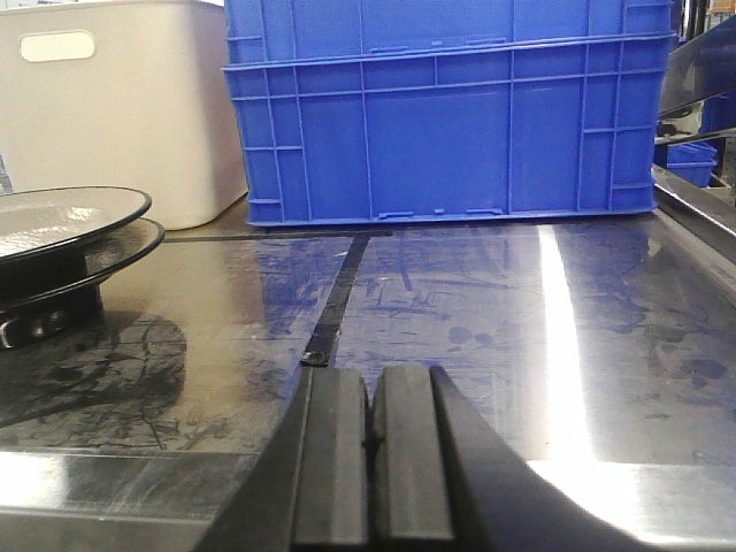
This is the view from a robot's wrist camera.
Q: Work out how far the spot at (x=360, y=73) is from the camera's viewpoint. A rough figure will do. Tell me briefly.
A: That's 54cm.
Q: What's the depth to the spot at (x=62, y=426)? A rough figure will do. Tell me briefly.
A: Approximately 30cm.
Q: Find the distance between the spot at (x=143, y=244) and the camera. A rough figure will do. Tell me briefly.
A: The spot at (x=143, y=244) sits about 42cm away.
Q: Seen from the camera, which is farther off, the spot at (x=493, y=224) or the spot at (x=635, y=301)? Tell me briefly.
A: The spot at (x=493, y=224) is the more distant one.
